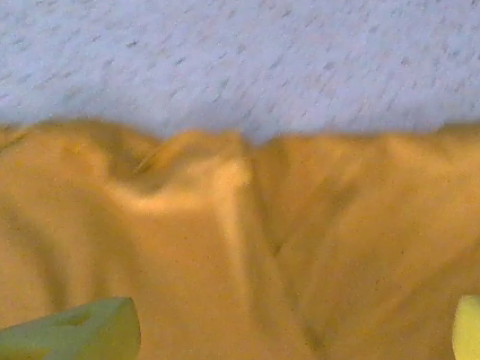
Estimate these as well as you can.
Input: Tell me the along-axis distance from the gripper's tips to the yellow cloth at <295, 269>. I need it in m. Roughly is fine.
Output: around 0.10 meters
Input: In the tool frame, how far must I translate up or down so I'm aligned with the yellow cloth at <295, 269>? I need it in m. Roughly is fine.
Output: down by 0.07 meters
